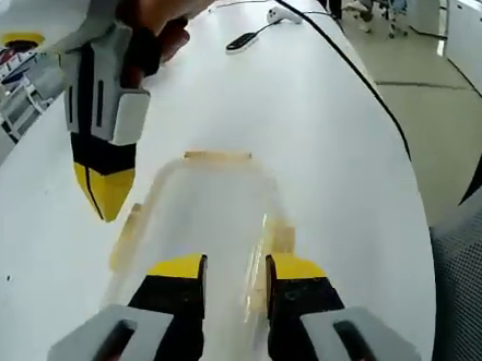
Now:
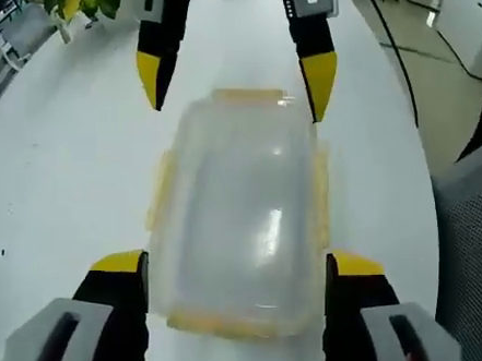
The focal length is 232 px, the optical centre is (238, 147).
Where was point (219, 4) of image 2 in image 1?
[218, 61]
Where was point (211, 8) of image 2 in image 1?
[213, 64]
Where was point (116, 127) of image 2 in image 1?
hidden
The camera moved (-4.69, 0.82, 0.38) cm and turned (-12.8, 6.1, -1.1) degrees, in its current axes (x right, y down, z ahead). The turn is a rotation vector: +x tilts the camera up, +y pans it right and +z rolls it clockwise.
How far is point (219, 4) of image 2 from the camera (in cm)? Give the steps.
In image 1: (218, 61)
Lens distortion: too large to triangulate
Depth: about 46.9 cm
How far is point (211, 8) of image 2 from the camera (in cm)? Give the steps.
In image 1: (213, 64)
Lens distortion: too large to triangulate
Depth: about 46.2 cm
